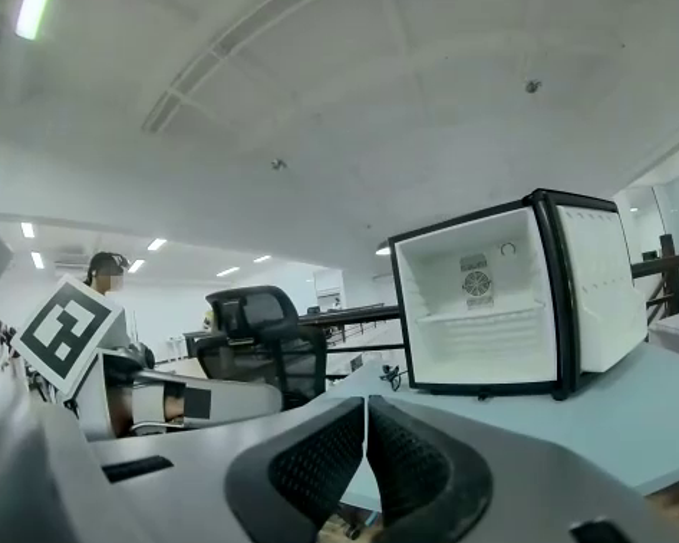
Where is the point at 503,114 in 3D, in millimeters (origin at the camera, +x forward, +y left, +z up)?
(2282, -2293, 2386)

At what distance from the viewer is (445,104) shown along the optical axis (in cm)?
233.3

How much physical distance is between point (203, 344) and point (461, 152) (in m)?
3.919

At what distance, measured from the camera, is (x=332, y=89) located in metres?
2.187

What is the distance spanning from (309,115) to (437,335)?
9.659 ft

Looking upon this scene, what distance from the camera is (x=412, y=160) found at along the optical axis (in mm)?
3341

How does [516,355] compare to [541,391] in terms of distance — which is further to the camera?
[516,355]

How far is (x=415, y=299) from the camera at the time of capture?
2.037ft

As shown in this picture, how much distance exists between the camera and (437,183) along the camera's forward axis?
331.9 cm

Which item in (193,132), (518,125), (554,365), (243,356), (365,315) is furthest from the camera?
(518,125)

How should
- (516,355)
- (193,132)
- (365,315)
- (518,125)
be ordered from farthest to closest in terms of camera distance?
(518,125), (193,132), (365,315), (516,355)

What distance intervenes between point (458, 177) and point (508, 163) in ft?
2.741

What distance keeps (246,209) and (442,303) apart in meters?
2.929

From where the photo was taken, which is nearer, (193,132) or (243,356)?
(243,356)

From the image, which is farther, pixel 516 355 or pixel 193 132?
pixel 193 132

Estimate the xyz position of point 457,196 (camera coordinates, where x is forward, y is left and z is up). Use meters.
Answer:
(3.218, -1.928, 1.297)

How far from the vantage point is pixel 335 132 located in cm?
275.2

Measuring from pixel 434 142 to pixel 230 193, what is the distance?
3116 mm

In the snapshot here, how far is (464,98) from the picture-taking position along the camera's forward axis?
2.192m

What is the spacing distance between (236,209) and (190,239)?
707mm

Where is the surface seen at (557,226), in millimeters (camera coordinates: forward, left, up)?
(312, -438, 104)

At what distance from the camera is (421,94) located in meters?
2.235

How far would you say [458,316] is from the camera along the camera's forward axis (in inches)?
24.52
